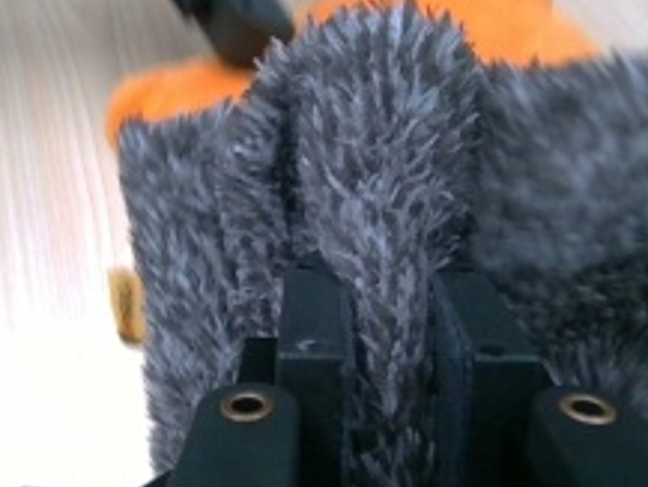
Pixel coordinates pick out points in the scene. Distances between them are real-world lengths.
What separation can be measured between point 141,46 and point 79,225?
9.8 centimetres

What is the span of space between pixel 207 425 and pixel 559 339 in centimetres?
5.4

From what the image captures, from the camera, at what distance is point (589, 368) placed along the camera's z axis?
0.313ft

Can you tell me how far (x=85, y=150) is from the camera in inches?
10.16

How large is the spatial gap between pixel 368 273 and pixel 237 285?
2.0cm

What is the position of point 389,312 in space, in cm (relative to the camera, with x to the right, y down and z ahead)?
(0.9, 0.9, 8.5)

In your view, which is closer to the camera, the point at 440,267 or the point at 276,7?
the point at 440,267

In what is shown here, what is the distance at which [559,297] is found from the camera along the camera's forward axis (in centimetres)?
9.1

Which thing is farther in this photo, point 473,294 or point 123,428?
point 123,428

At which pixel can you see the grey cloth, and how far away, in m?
(634, 165), 0.083 m

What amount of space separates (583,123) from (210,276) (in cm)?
5.5

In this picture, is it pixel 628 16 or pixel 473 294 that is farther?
pixel 628 16

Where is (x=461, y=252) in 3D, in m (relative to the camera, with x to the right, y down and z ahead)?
(0.019, 0.001, 0.091)

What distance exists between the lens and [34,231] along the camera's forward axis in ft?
0.776

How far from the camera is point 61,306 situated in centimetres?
22.0

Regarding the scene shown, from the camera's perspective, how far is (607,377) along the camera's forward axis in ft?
0.315

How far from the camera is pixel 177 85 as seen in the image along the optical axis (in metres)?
0.148

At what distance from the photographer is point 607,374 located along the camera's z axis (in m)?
0.096
